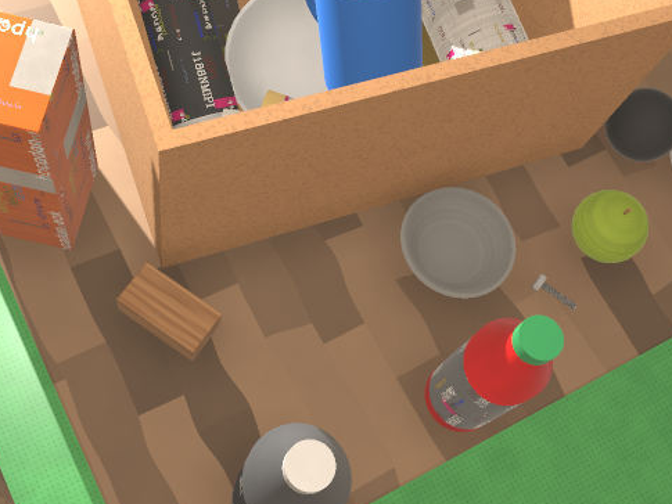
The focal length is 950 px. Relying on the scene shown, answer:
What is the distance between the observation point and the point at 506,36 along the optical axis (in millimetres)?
768

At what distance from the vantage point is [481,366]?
2.124ft

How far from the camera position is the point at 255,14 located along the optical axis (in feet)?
2.53

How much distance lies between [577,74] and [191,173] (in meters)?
0.30

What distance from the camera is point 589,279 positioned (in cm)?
83.7

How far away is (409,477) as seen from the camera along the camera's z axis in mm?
752

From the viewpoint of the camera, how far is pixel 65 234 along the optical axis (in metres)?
0.74

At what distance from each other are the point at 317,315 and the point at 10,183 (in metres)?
0.27

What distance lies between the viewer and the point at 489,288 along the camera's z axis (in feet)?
2.58

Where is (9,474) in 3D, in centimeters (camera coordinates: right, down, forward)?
(-51.4, 35.0, 149.0)

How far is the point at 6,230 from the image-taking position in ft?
2.47

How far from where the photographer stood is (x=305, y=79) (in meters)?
0.81

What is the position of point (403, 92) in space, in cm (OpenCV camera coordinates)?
(4.5, -10.5, 62.2)

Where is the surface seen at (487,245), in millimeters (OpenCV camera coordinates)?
(130, -5, 823)

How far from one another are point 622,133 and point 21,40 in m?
0.52
